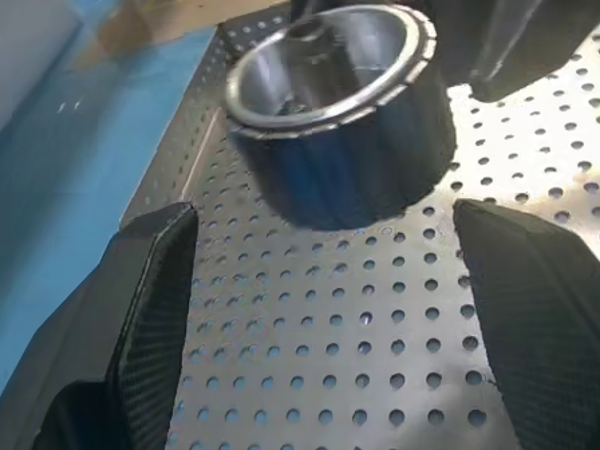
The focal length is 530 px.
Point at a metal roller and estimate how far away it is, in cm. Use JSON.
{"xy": [342, 123], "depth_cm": 8.2}
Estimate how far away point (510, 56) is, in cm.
8.9
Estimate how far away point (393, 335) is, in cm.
22.3
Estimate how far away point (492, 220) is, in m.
0.095
